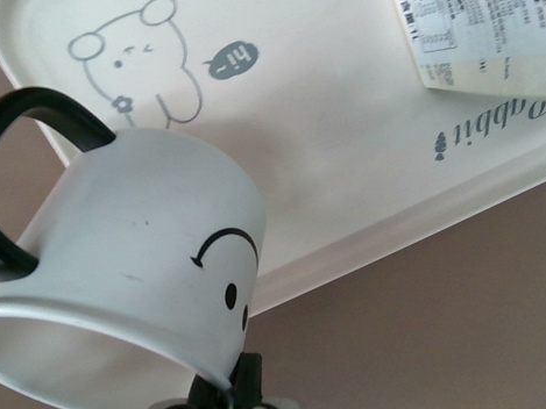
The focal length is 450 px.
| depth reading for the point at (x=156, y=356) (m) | 0.174 |
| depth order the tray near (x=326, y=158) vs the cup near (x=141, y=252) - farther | tray |
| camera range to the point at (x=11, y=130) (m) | 0.239 |
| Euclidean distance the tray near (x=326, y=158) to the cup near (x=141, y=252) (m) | 0.167 |
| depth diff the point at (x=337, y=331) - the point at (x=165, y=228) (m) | 0.180 |
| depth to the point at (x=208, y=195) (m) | 0.142 |
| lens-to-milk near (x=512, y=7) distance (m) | 0.171 |
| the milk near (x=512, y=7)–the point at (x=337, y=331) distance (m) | 0.214 |
